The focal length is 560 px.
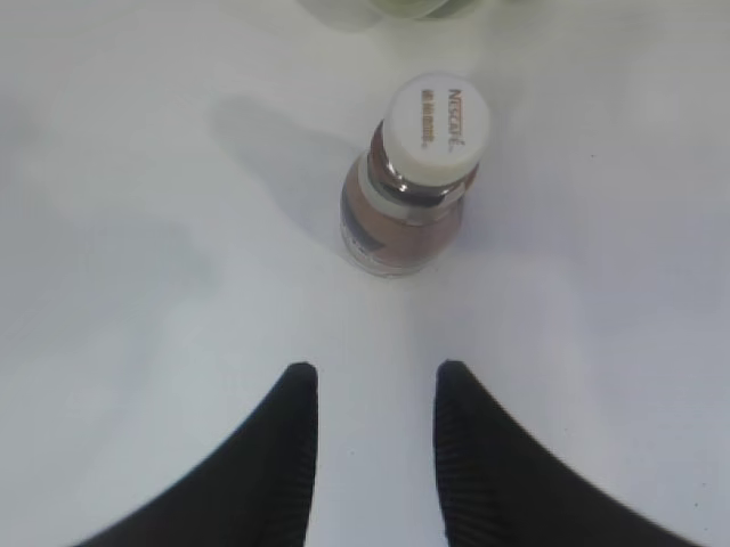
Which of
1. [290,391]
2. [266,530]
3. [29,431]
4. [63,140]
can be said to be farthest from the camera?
[63,140]

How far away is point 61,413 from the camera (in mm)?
305

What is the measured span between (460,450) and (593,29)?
1.120 ft

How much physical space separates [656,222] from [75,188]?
0.341m

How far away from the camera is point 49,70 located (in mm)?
337

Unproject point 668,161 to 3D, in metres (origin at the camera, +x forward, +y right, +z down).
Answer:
(0.344, 0.184, -0.057)

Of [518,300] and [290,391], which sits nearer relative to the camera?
[290,391]

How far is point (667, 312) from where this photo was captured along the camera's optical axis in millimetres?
328

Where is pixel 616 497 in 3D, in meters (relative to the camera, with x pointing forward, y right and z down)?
(0.310, 0.137, 0.133)

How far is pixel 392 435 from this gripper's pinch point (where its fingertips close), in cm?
20.2

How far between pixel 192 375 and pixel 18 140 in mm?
171

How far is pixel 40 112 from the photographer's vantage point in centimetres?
33.3

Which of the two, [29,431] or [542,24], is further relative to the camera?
[542,24]

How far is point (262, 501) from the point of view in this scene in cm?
7.0

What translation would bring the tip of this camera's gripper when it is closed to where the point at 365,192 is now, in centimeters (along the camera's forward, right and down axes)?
(9.9, -0.2, -5.6)

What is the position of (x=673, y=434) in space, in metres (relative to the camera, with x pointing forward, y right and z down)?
(0.317, 0.172, 0.101)

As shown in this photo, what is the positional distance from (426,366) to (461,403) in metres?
0.224

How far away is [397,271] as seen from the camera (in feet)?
0.986

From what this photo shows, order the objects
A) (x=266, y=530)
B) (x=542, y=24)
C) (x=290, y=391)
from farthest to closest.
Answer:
(x=542, y=24) → (x=290, y=391) → (x=266, y=530)

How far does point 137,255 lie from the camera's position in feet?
1.054

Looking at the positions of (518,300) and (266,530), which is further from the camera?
(518,300)

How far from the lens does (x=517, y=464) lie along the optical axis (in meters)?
0.080

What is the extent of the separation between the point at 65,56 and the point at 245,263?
16.7 centimetres

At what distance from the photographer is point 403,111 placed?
0.550 feet

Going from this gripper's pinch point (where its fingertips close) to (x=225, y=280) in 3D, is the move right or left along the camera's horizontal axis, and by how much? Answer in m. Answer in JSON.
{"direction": "left", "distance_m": 0.083}

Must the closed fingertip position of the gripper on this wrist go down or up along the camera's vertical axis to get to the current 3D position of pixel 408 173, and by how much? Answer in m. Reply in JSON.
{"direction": "up", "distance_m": 0.057}

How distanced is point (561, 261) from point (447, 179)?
0.182 m
